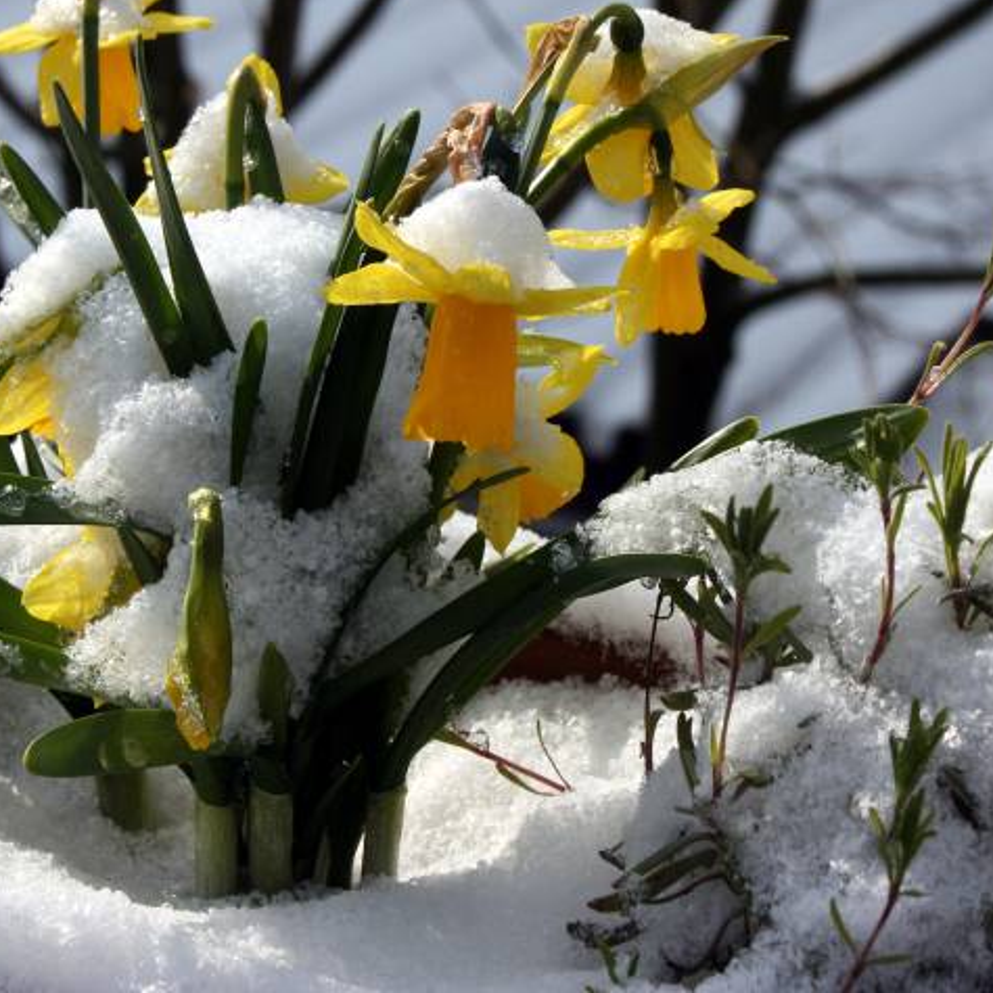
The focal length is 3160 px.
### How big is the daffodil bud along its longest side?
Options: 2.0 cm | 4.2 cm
4.2 cm

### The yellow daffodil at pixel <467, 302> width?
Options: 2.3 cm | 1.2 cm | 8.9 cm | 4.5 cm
4.5 cm

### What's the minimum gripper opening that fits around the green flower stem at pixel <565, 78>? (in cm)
0.4 cm

